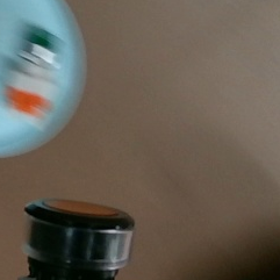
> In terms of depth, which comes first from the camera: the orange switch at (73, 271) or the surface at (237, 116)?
orange switch at (73, 271)
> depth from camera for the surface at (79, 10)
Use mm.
381
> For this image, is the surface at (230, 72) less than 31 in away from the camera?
Yes
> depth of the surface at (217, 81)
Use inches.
16.5
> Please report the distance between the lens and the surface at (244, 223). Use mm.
492
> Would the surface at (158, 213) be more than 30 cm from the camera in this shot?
Yes
